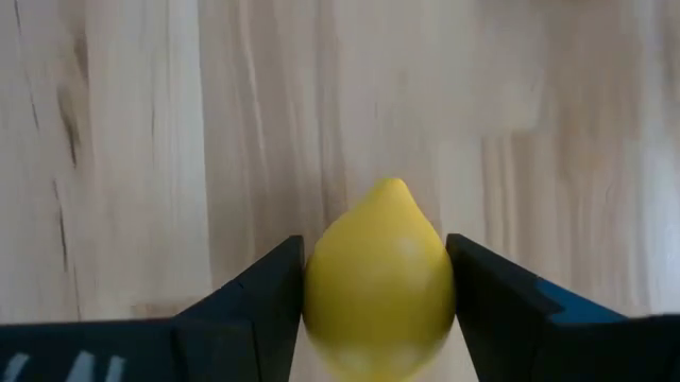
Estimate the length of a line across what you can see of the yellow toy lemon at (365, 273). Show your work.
Physical span ≈ 4.1 cm
Edge pixels: (332, 223), (424, 362)
Apparent span = √((424 − 332)² + (362 − 223)²) = 167 px
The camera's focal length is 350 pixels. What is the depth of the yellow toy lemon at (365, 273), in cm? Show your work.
Distance from the camera = focal length × physical span ÷ apparent span = 350 × 4.1 ÷ 167 = 8.6 cm
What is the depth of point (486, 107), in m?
0.130
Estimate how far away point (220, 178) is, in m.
0.130
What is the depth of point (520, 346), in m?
0.067
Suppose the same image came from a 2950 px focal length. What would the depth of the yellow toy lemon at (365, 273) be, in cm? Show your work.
Distance from the camera = focal length × physical span ÷ apparent span = 2950 × 4.1 ÷ 167 = 72.4 cm
